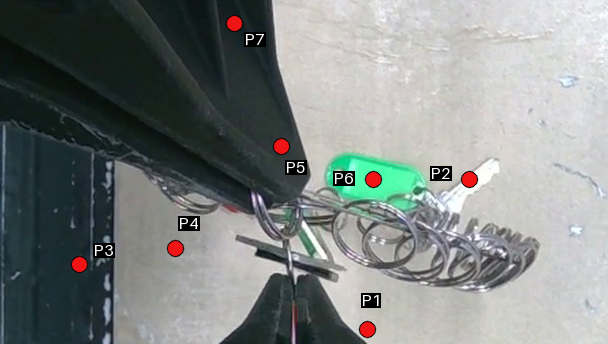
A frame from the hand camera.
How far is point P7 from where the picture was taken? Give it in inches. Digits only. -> 4.7
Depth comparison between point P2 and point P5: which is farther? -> point P2
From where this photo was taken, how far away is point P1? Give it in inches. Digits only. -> 11.3
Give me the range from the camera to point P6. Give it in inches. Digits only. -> 11.3
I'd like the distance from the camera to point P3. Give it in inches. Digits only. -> 12.0
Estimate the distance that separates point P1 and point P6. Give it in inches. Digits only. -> 2.9
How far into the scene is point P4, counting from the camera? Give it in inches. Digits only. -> 11.9
